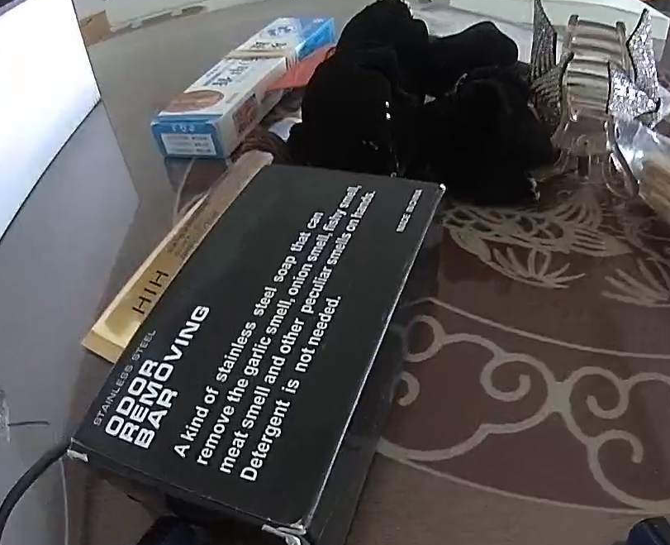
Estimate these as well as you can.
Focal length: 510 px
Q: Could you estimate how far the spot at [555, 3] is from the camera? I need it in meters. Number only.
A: 0.358
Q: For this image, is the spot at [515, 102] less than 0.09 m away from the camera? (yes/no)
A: no
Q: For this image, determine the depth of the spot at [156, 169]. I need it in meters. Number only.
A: 0.243
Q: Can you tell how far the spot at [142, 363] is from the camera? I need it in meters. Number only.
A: 0.107
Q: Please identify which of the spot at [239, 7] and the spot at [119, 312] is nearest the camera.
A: spot at [119, 312]
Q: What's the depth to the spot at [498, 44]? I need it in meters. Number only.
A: 0.197
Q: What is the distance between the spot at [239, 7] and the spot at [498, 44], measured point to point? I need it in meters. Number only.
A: 0.380
